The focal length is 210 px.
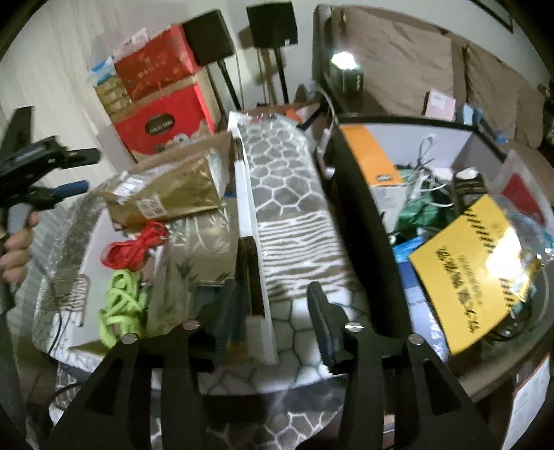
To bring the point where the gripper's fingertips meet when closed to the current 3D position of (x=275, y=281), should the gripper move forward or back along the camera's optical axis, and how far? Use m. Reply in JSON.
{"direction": "forward", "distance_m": 0.054}

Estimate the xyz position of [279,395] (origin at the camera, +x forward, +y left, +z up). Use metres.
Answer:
(0.128, -0.006, -0.127)

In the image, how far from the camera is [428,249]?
0.17m

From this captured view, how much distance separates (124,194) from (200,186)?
98mm

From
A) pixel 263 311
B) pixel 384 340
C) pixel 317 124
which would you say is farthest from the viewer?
pixel 317 124

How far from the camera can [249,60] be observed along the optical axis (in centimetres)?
80.2

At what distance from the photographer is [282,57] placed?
791 millimetres

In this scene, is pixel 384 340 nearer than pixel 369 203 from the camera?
Yes

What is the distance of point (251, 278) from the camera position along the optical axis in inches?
5.20

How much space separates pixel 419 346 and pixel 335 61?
66.7cm

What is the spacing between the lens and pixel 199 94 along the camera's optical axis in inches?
21.91

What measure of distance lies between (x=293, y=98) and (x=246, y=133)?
0.84m

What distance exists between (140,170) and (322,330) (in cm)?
29.6

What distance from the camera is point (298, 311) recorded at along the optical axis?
163 millimetres

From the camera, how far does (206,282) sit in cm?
17.0

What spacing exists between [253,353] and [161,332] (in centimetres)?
9.8

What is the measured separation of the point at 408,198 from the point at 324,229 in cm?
11.8

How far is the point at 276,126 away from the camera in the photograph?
35.2cm

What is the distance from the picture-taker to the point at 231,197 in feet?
0.76

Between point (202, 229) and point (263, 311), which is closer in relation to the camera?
point (263, 311)

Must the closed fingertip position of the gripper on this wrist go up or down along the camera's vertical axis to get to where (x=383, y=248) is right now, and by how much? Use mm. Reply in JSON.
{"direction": "up", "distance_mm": 23}

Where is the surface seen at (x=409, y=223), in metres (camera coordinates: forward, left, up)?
(0.213, -0.161, 0.007)

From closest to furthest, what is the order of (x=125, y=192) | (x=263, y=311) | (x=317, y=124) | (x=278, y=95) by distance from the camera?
(x=263, y=311), (x=125, y=192), (x=317, y=124), (x=278, y=95)

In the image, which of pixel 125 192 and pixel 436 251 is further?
pixel 125 192

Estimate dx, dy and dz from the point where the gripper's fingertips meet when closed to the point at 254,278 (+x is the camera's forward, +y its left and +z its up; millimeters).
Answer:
(3, 12, 6)

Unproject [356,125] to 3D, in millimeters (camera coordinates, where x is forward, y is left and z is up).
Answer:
(248, -115, 141)

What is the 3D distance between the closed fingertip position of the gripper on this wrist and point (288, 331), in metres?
0.05
